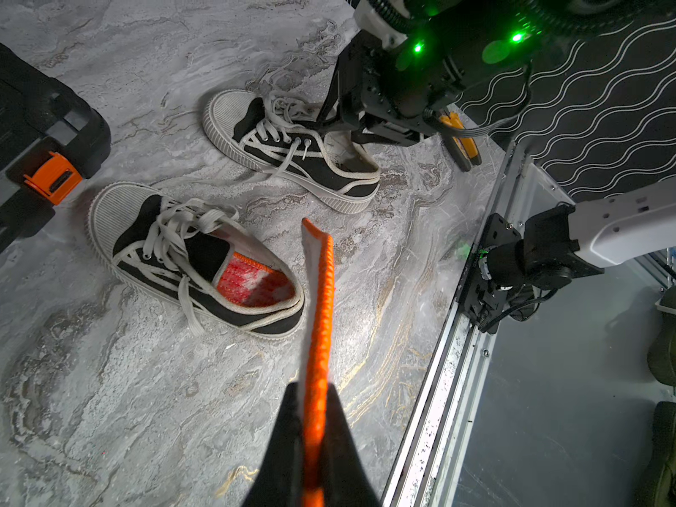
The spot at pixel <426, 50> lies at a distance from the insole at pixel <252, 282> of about 25cm.
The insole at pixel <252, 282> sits 29cm from the camera.
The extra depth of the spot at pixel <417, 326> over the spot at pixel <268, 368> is 10cm.
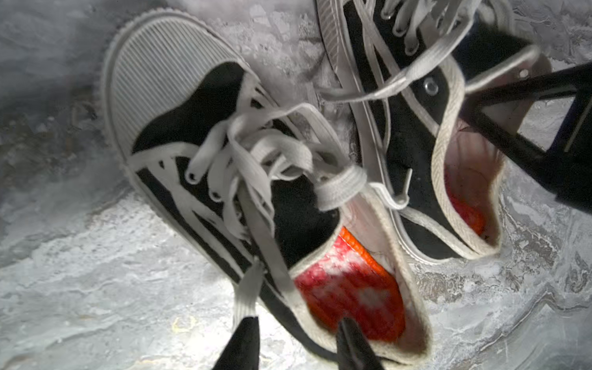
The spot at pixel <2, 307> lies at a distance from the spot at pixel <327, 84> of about 24cm.
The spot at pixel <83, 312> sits 16cm from the camera.
